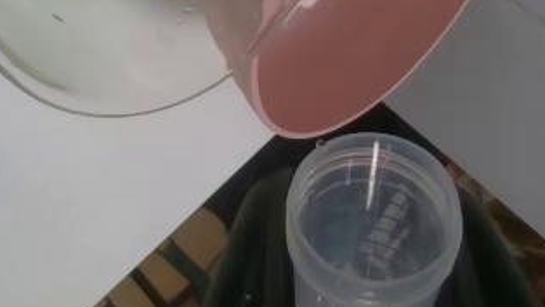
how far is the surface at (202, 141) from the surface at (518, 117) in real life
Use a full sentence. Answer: The distance from the surface at (518, 117) to the surface at (202, 141) is 13.3 inches.
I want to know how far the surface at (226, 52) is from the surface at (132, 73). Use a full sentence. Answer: The distance of the surface at (226, 52) from the surface at (132, 73) is about 2.7 inches.
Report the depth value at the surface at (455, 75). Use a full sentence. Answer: From the lens, the surface at (455, 75) is about 22.6 inches away.
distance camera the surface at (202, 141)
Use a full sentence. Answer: The depth of the surface at (202, 141) is 13.6 inches.
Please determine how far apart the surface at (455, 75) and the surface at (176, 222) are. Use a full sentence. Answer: The vector from the surface at (455, 75) to the surface at (176, 222) has a length of 13.3 inches.
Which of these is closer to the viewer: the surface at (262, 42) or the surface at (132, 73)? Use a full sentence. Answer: Out of the surface at (262, 42) and the surface at (132, 73), closest to the camera is the surface at (262, 42).
